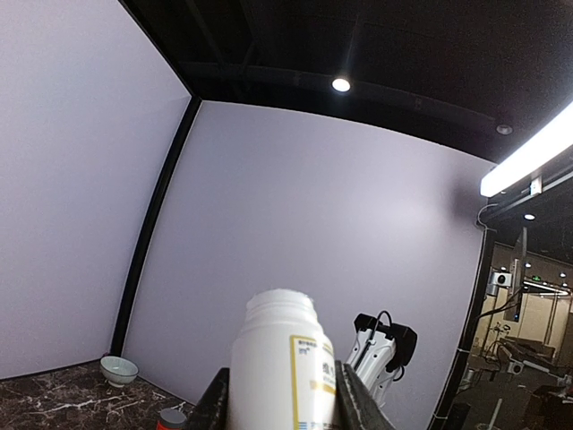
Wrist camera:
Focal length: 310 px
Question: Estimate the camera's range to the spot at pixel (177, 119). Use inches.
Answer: 38.8 in from the camera.

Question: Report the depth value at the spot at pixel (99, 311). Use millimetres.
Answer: It's roughly 794 mm from the lens.

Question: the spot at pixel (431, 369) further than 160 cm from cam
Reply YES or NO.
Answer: NO

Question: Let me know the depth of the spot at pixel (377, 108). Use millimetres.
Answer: It's roughly 2775 mm from the lens.

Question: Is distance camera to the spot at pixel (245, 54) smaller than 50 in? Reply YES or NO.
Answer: NO

